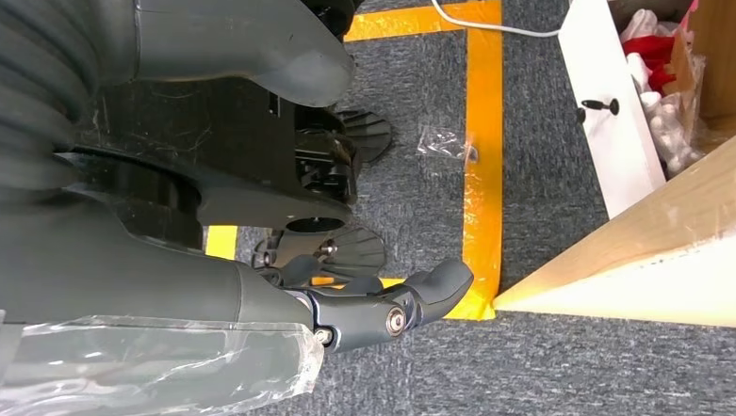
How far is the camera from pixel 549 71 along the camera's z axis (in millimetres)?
758

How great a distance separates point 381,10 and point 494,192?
1.511ft

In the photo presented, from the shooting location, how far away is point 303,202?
0.288 m

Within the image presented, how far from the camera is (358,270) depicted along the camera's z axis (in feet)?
2.429

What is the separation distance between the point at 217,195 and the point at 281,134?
0.057 meters

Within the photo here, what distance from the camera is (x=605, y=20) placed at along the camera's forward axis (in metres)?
0.588

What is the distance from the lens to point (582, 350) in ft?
2.093

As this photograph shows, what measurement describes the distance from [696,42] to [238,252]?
79.2 cm

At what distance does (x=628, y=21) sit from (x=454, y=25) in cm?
30.3

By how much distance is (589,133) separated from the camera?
699 millimetres

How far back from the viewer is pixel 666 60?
0.614 meters

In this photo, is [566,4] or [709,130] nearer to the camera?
[709,130]

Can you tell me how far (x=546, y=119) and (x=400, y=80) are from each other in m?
0.281

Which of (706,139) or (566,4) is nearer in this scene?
(706,139)

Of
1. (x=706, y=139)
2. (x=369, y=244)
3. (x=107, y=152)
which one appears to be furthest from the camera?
(x=369, y=244)

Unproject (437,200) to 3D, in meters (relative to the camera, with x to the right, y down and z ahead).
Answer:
(0.123, -0.015, 0.752)

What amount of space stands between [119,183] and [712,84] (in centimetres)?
64.9

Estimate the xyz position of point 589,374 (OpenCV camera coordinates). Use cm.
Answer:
(32.7, 24.6, 62.9)

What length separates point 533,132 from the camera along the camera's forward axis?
739mm

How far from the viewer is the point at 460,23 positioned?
2.703ft

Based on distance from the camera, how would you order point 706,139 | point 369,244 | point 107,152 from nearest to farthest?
point 107,152 → point 706,139 → point 369,244

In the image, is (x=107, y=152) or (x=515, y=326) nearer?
(x=107, y=152)

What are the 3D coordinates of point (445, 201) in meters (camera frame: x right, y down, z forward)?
(0.136, -0.011, 0.749)
